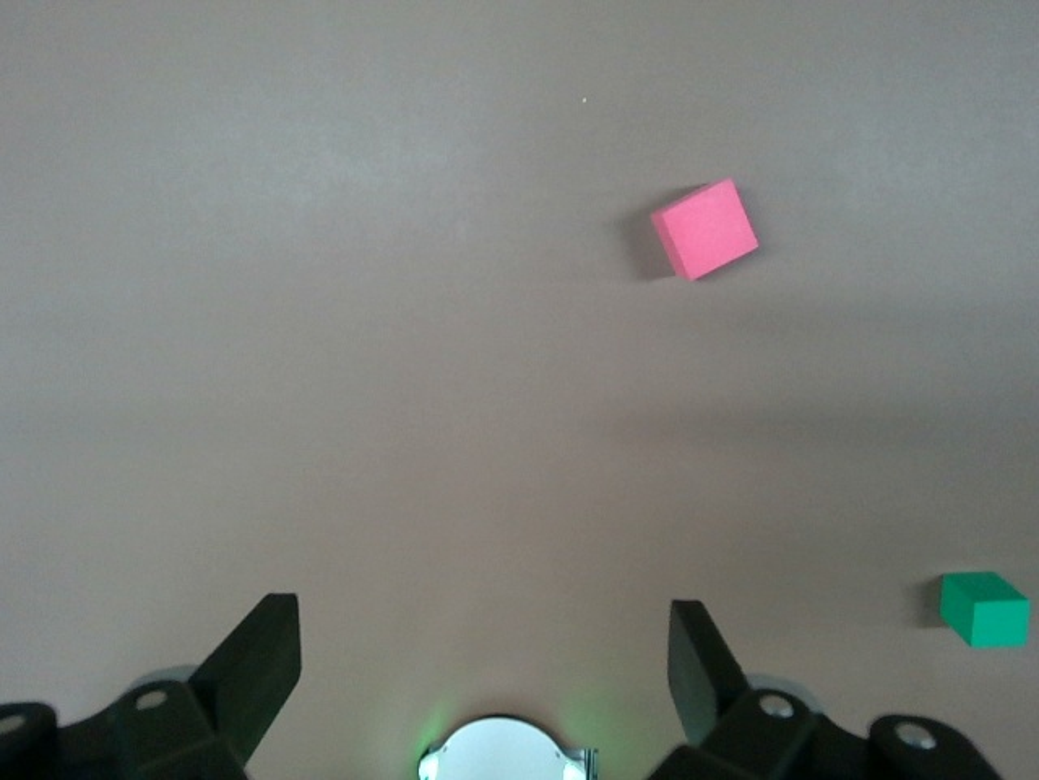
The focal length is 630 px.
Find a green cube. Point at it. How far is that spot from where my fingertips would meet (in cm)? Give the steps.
Where the fingertips would meet: at (485, 635), depth ≈ 16.4 cm
Green cube: at (986, 610), depth ≈ 58.2 cm
Ahead = object depth - fingertip depth = 58.2 - 16.4 = 41.8 cm
Right of the fingertips ≈ 44.1 cm
Down from the fingertips ≈ 13.6 cm
Straight-line distance = sqrt(ahead^2 + right^2 + down^2) = sqrt(41.8^2 + 44.1^2 + 13.6^2) = 62.3 cm
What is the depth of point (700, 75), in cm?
52.2
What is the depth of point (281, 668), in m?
0.14
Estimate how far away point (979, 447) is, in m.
0.59
